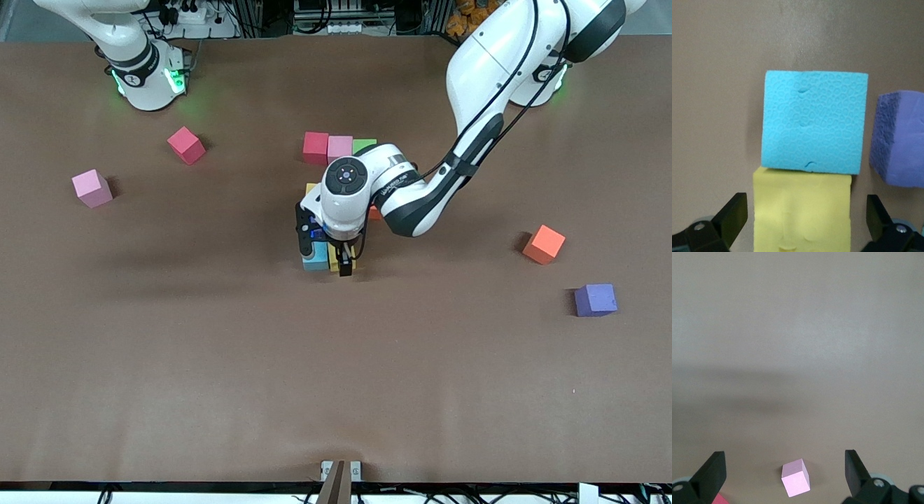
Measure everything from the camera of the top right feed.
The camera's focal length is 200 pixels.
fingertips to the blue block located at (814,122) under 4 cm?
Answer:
no
